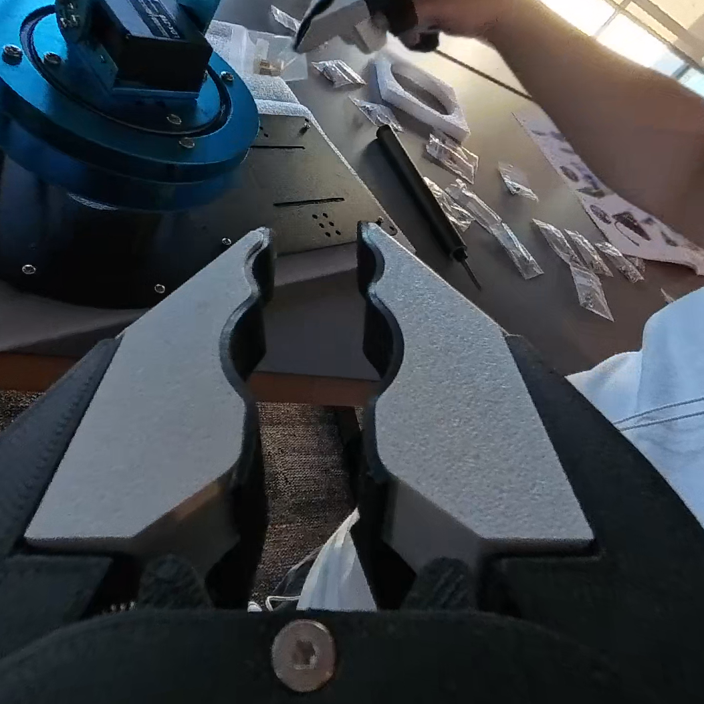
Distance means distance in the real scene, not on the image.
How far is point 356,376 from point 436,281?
0.202 metres

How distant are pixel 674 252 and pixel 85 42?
2.544 feet

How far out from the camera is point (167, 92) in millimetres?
215

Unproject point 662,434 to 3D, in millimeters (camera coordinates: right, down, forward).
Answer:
(141, 34, 262)

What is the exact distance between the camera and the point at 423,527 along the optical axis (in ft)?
0.238

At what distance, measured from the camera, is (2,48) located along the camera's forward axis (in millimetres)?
180

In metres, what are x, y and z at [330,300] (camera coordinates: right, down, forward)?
(-0.014, -0.035, 0.331)

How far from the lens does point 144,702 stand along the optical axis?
5.1cm

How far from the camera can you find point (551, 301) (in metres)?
0.493

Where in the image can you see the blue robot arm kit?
(109, 82)

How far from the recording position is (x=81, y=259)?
23.4cm

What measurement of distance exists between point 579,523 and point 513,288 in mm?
423

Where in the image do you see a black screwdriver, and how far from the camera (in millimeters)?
[426, 203], 449 millimeters

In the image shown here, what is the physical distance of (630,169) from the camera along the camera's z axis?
0.478 m

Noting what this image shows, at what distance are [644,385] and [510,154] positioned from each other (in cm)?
47.0

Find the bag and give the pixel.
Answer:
(280, 65)

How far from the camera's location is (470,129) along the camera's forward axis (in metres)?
0.649
